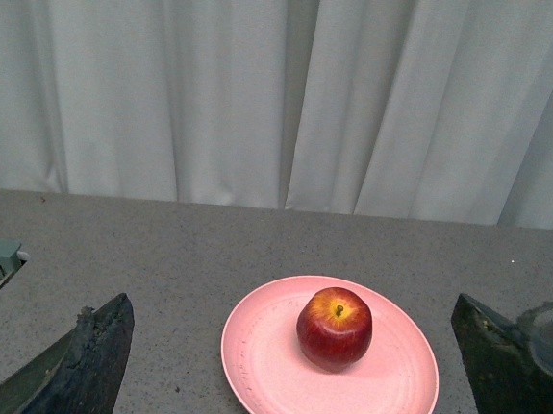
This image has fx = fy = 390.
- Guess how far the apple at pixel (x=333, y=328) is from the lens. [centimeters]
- Looks like 37.8 cm.
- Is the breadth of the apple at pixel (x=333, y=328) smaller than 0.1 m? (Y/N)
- Y.
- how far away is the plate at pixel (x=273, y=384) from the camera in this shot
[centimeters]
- The camera is 39.5 cm from the plate at pixel (x=273, y=384).
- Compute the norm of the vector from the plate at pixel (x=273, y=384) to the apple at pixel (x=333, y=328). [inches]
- 3.4 in or so.
